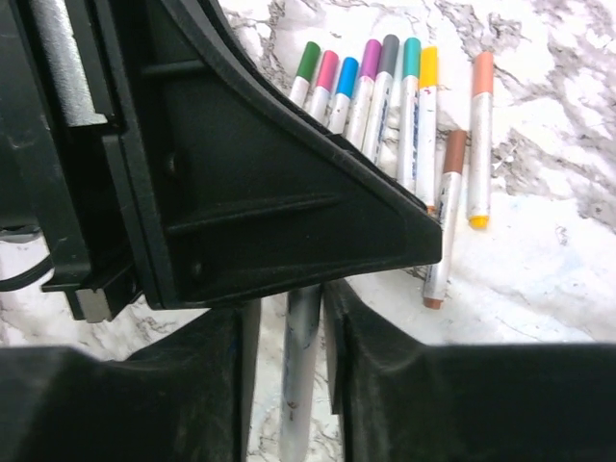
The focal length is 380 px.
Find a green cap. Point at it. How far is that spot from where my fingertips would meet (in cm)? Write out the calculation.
Where the fingertips would meet: pixel (292, 279), depth ≈ 14.9 cm
Green cap: pixel (311, 55), depth ≈ 29.1 cm
Forward = object depth − fingertip depth = 29.1 − 14.9 = 14.2 cm
Right of the fingertips ≈ 0.8 cm
Down from the fingertips ≈ -15.5 cm
Distance = √(forward² + right² + down²) = √(14.2² + 0.8² + (-15.5)²) = 21.0 cm
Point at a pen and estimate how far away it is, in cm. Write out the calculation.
Location: (435, 286)
Edge pixels: (431, 308), (460, 130)
Apparent size = √((460 − 431)² + (308 − 130)²) = 180 px
Real size ≈ 12.2 cm
Distance from the camera = focal length × real size / apparent size = 380 × 12.2 / 180 = 25.8 cm
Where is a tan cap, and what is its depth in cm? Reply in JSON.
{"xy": [456, 141], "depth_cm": 25.8}
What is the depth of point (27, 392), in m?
0.032
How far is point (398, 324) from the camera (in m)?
0.261
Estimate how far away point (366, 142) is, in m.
0.271
